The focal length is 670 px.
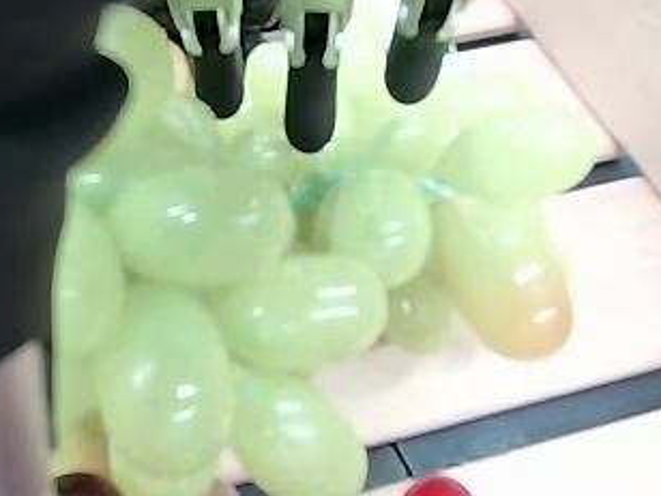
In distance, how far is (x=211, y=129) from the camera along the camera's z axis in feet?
0.509

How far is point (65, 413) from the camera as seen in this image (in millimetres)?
134

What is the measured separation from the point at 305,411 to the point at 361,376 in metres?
0.042

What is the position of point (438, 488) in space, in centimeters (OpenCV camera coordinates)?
(2.5, 5.7, 16.4)

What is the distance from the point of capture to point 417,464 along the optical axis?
0.184 meters

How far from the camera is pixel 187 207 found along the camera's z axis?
136 millimetres

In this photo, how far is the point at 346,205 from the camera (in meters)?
0.167

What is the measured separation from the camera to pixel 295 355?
0.150 m

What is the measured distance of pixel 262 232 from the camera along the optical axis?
0.140 meters

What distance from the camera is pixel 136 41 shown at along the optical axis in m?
0.155

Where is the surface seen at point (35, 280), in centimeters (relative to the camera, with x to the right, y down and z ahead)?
(-2.7, 0.3, 5.9)

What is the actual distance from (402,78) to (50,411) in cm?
11.4

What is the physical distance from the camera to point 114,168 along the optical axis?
0.450ft

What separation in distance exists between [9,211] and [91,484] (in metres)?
0.101

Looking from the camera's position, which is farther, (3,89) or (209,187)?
(209,187)

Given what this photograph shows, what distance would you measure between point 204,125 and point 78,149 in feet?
0.331

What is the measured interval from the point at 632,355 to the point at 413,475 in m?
0.077

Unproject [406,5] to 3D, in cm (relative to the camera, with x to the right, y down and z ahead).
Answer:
(1.5, -5.0, 14.7)
